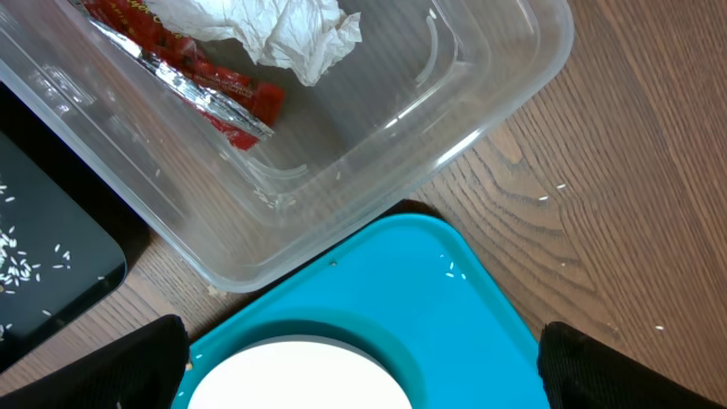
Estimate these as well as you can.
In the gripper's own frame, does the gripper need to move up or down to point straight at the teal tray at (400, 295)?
down

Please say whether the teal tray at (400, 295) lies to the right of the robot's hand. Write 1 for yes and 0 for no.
1

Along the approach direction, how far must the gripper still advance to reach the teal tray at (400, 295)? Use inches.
6.2

